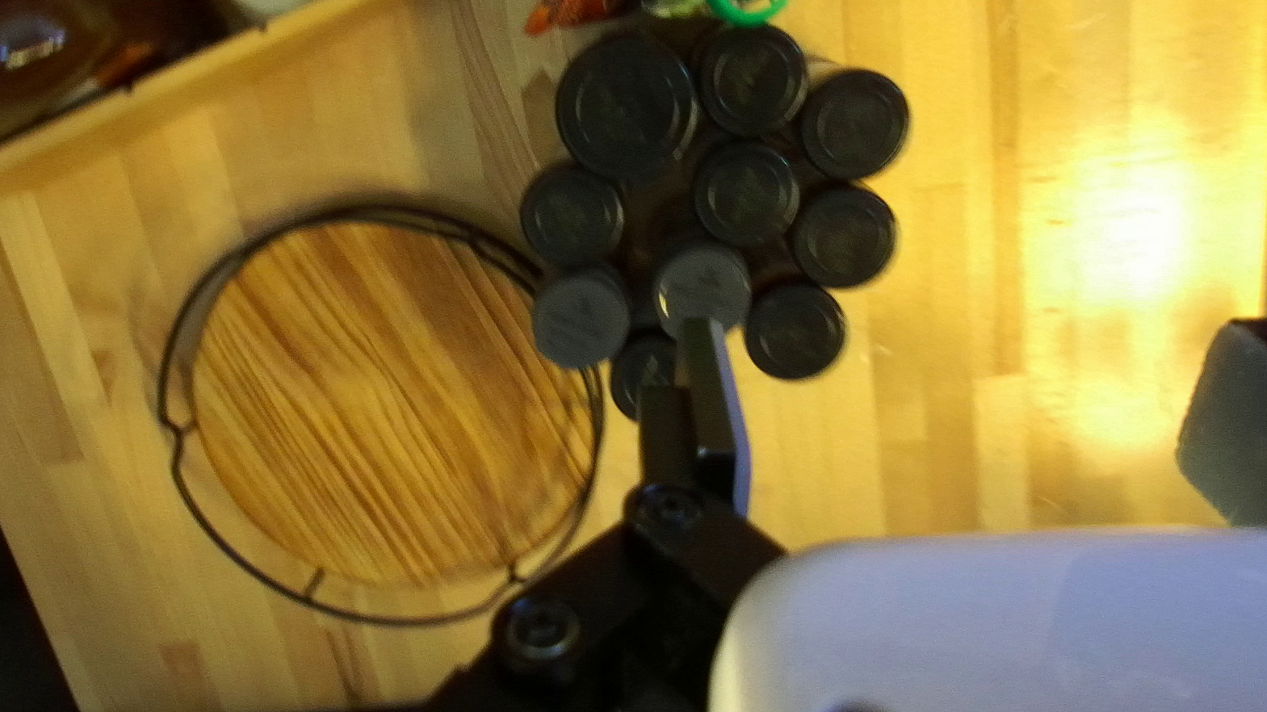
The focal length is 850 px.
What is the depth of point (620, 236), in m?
0.364
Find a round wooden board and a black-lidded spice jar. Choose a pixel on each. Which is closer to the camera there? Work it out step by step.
Round wooden board: at (397, 429), depth ~ 47.9 cm
Black-lidded spice jar: at (845, 228), depth ~ 35.1 cm
Comparison: 35.1 < 47.9
Closer to the camera: black-lidded spice jar
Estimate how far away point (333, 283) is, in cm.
45.5
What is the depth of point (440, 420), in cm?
47.6
